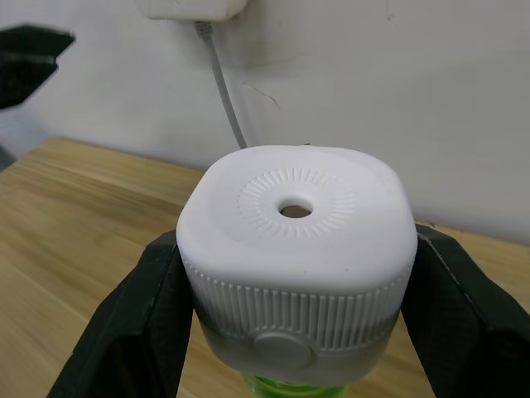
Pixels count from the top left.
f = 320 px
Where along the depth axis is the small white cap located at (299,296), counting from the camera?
roughly 6.3 cm
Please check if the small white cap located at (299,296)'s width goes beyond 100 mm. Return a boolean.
false
